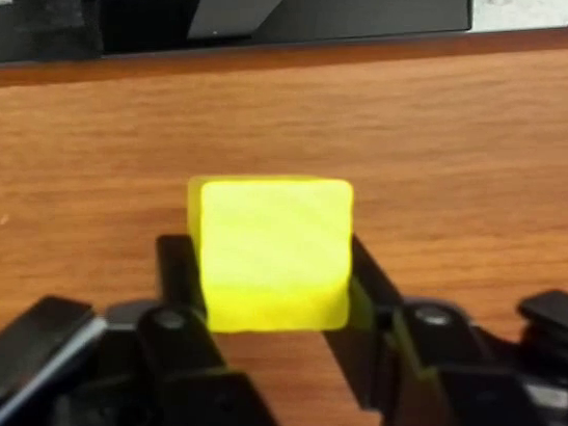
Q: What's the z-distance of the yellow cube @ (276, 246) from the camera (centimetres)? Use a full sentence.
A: The camera's distance to the yellow cube @ (276, 246) comes out to 15.9cm.
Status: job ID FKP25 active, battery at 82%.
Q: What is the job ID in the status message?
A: The job ID is FKP25.
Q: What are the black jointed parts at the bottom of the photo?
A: The gripper's fingers
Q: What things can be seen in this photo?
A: A yellow cube, black gripper fingers, a brown wood-grain surface and a black object along the top edge are in view.
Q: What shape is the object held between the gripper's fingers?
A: It is shaped like a cube with slightly rounded corners.
